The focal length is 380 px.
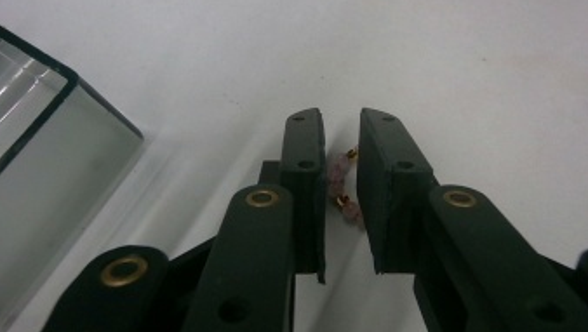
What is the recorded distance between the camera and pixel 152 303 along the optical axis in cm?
5.6

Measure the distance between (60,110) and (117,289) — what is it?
0.040m

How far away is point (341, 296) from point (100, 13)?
12.6 cm

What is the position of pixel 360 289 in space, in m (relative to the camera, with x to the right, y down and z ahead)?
(0.019, 0.034, 0.105)

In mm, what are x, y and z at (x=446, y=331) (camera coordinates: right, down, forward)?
(27, 30, 66)

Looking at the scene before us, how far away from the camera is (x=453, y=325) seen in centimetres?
6.4

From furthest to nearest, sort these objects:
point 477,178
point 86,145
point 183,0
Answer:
point 183,0 → point 477,178 → point 86,145

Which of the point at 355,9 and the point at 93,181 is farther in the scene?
the point at 355,9

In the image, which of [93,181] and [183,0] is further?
[183,0]

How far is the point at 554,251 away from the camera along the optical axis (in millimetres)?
104

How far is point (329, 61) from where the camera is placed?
0.411ft

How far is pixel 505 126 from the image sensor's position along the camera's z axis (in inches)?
4.54

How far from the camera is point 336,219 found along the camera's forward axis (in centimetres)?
11.1

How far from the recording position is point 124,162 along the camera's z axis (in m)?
0.111

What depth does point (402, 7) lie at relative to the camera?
13.0 cm

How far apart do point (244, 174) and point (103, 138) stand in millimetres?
39
